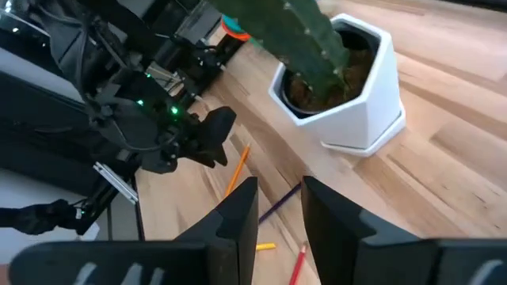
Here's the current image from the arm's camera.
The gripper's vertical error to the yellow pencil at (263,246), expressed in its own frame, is 23.6 cm down.
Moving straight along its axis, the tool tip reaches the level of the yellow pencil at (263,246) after 22.1 cm.
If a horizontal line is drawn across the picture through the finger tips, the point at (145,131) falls above it.
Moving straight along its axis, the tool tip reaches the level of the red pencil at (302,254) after 18.5 cm.
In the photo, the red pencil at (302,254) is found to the right of the gripper.
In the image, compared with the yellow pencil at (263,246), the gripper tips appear higher.
